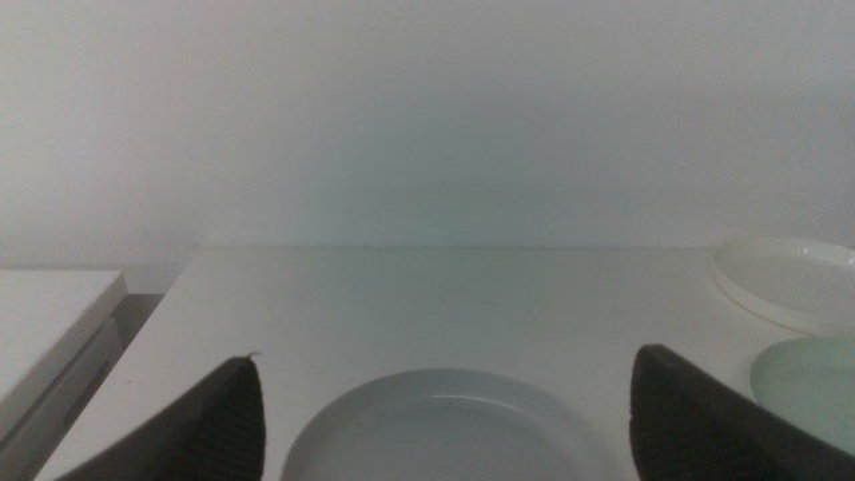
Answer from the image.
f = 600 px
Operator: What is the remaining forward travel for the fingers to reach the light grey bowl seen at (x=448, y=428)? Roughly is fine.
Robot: about 21cm
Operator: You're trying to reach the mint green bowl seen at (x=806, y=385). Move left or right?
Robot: right
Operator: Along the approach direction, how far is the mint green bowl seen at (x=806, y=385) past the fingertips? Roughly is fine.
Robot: about 26cm
